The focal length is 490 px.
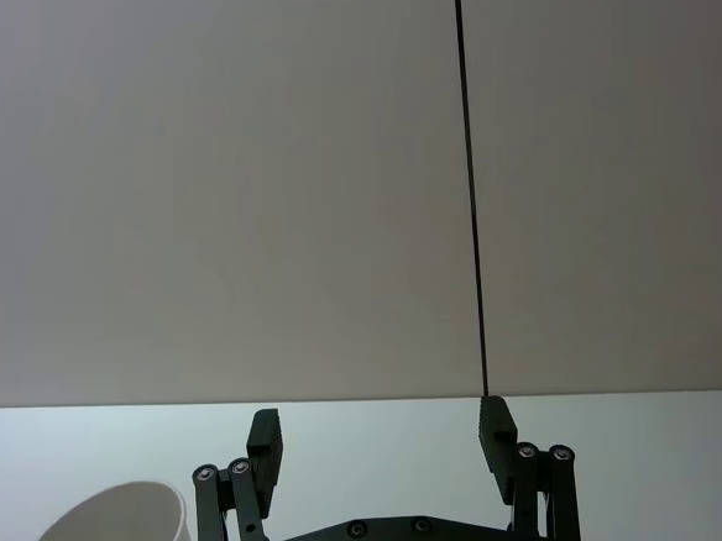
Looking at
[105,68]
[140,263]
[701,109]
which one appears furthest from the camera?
[140,263]

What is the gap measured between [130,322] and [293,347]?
0.614 ft

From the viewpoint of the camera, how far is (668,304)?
1.393 ft

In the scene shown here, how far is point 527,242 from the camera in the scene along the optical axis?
0.42 m

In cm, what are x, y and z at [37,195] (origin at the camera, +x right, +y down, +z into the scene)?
(-32.4, -7.5, 49.1)

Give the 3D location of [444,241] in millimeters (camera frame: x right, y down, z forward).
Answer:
(75, -26, 437)

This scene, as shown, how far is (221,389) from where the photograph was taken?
558 millimetres

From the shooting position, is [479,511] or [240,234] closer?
[479,511]

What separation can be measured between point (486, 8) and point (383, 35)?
0.256ft

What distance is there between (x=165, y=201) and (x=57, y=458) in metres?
0.30

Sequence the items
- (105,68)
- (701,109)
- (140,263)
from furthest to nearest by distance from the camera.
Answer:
(140,263), (105,68), (701,109)

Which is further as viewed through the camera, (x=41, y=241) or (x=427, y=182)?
(x=41, y=241)

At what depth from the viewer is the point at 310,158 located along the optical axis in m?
0.43

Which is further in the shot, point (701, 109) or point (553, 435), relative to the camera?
point (553, 435)

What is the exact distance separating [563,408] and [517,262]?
157 millimetres

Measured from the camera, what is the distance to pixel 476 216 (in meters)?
0.42

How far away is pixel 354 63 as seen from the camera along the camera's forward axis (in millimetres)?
388

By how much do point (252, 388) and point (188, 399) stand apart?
3.38 inches

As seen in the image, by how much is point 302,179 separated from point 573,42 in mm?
240

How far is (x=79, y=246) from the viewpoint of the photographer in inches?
20.03

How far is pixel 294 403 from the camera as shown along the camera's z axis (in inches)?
21.37

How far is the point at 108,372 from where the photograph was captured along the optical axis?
57.8 cm

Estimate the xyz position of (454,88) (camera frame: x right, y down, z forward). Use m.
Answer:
(0.074, -0.144, 0.383)
